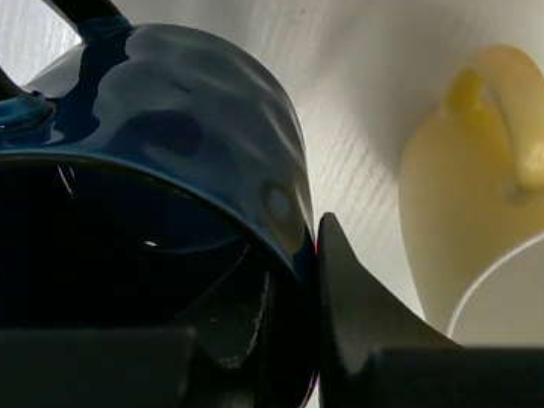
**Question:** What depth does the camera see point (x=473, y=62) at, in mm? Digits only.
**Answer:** 155

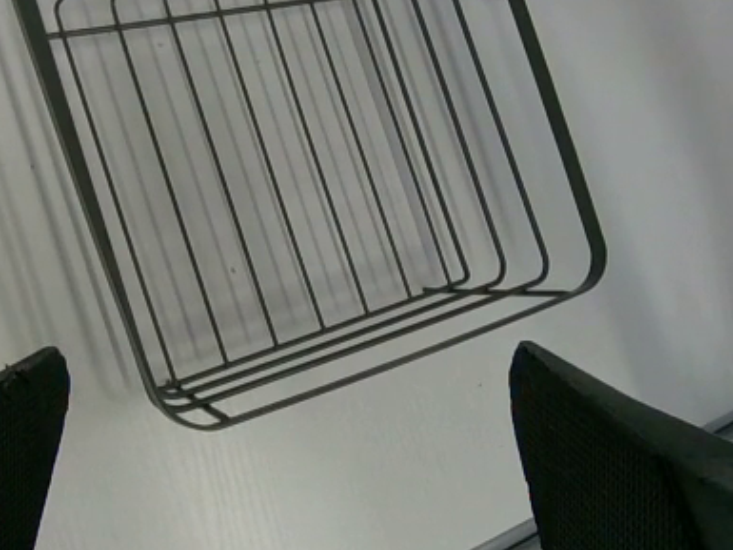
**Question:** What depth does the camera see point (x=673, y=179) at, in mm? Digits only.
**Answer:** 606

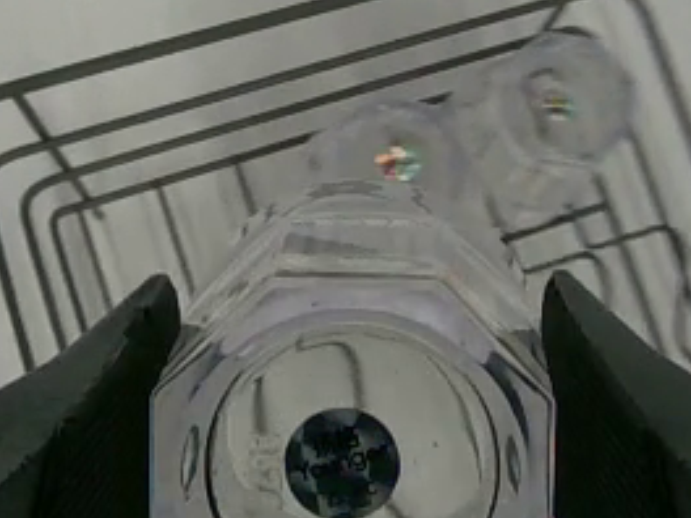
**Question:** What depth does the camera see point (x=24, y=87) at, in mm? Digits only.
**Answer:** 293

